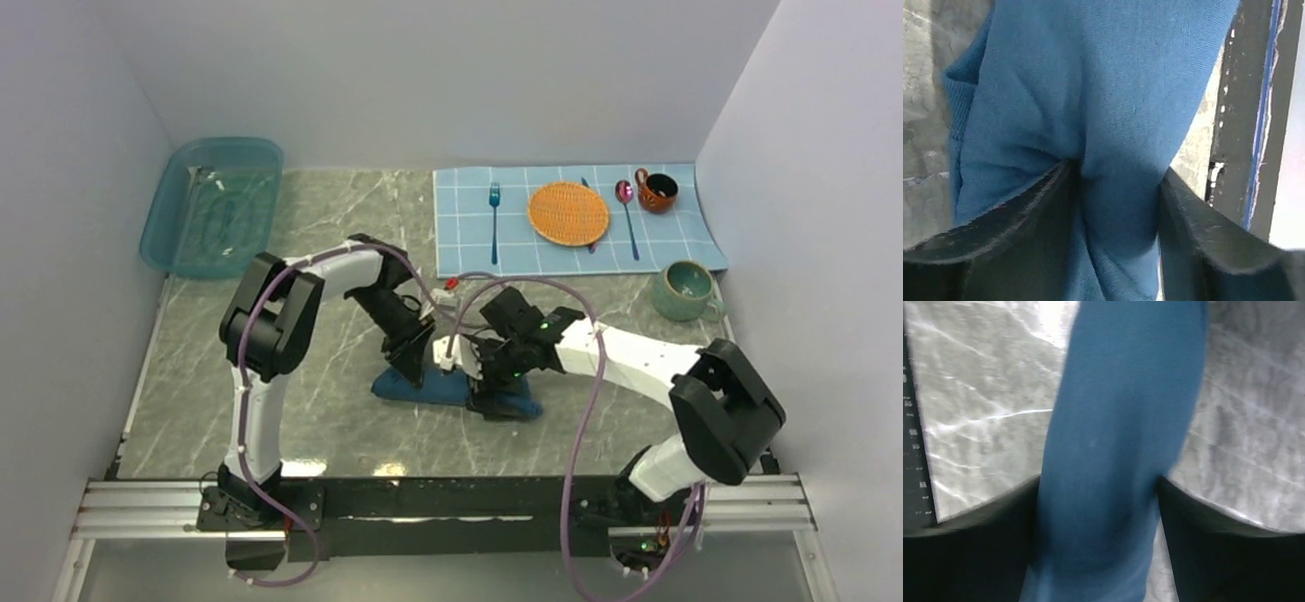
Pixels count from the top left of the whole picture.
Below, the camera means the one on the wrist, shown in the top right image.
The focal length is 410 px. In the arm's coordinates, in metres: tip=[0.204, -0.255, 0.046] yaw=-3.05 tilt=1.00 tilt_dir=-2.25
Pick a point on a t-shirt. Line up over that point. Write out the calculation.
T-shirt: at (1110, 27)
Where the gripper would land: (1113, 172)
Gap right in the image ≈ -0.013 m
Gap up in the image ≈ 0.051 m
Image right, in the arm's axes = (cos(yaw), sin(yaw)) = (cos(-3.05), sin(-3.05)) = (-0.996, -0.091)
Image up, in the arm's axes = (-sin(yaw), cos(yaw)) = (0.091, -0.996)
Move = gap right × image right + gap up × image up = -0.013 × (-0.996, -0.091) + 0.051 × (0.091, -0.996) = (0.018, -0.050) m
Target = tip + move = (0.204, -0.255) + (0.018, -0.050) = (0.222, -0.305) m
Distance to move = √(0.018² + (-0.050)²) = 0.053 m
Lined up already (within 0.02 m)? 0.053 ≥ 0.02, so no
